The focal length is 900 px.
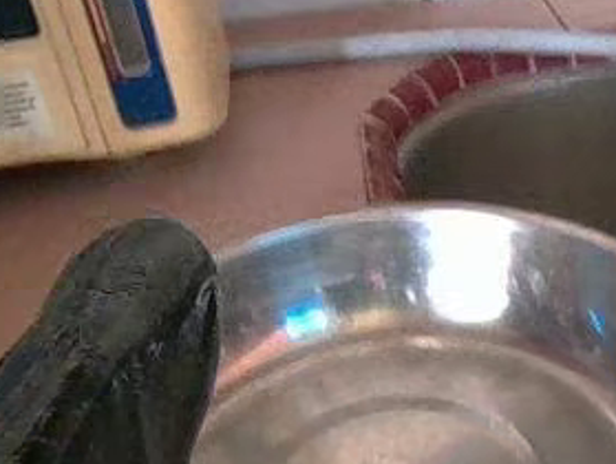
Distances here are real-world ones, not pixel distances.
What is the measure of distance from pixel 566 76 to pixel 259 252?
0.216 m

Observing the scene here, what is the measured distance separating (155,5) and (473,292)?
141 mm

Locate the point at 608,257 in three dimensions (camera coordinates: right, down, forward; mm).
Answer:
(78, 7, 222)

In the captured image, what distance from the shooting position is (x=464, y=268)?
239 millimetres

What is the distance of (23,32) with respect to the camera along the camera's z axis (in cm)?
29.5

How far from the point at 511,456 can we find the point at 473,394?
0.069 ft

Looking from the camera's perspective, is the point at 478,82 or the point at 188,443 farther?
the point at 478,82

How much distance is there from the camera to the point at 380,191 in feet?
1.060

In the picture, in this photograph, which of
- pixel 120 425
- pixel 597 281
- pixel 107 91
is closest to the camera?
pixel 120 425

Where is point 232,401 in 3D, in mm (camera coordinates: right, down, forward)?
(-20, 46, 247)

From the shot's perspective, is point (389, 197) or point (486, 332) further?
point (389, 197)

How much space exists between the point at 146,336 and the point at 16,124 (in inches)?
9.67

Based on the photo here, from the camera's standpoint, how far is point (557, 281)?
23.0 centimetres

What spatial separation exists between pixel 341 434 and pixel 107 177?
0.163 m

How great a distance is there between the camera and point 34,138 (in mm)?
314

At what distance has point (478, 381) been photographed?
0.232 meters

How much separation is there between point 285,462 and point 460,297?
0.209ft

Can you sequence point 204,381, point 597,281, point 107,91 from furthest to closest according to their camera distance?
point 107,91 > point 597,281 > point 204,381

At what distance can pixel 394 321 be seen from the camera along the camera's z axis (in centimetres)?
24.5

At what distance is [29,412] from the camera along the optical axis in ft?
0.228

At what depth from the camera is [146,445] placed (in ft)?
0.267

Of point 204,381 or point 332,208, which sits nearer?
point 204,381

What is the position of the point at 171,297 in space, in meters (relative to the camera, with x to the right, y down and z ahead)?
(-0.013, 0.007, 0.092)
